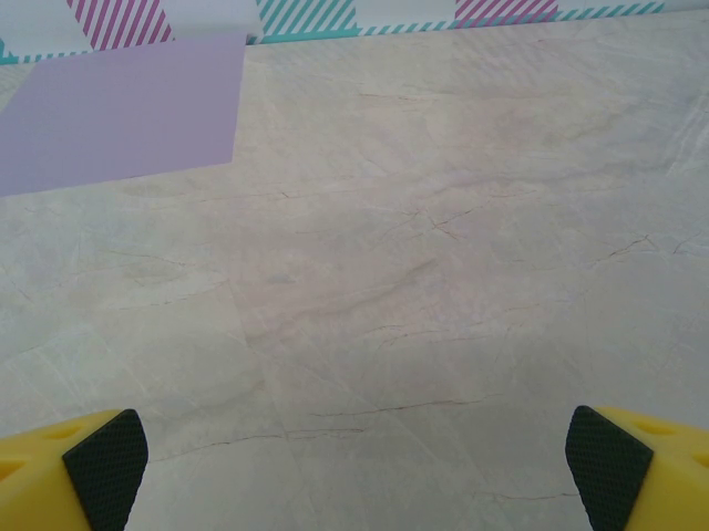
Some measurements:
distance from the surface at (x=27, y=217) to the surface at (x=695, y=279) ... 35.5 cm.
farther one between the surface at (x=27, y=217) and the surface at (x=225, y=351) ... The surface at (x=27, y=217).
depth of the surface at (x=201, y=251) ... 22.8 cm.
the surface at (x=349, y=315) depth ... 19.5 cm.
